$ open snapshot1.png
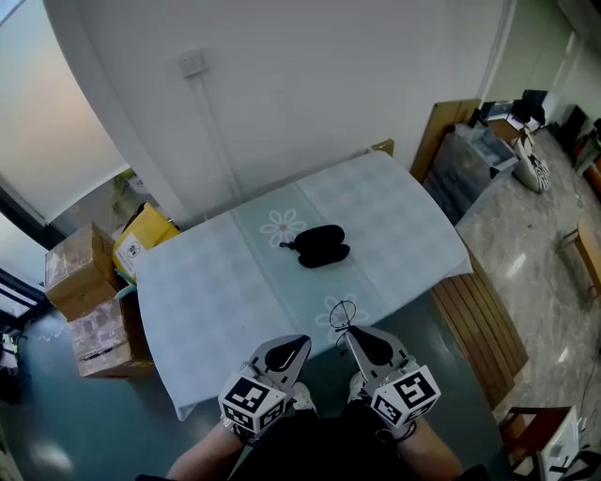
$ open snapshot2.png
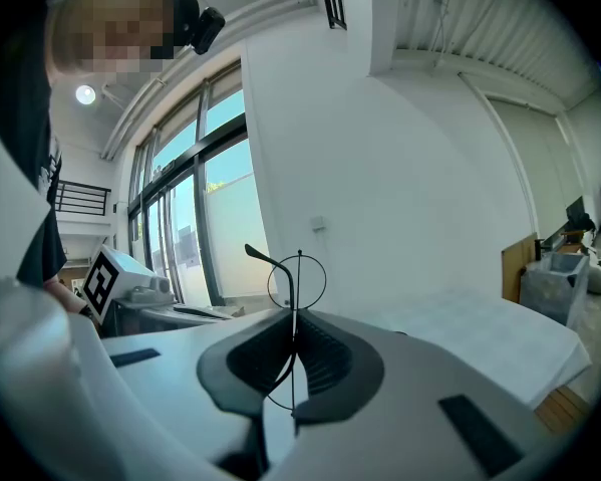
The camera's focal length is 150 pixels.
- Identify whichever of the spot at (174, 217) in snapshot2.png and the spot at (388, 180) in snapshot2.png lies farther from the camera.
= spot at (174, 217) in snapshot2.png
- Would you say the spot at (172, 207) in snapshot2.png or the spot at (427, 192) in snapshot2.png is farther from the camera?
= spot at (172, 207) in snapshot2.png
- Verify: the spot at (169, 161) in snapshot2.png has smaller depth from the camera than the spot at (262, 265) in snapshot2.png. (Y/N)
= N
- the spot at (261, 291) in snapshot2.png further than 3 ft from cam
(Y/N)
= Y
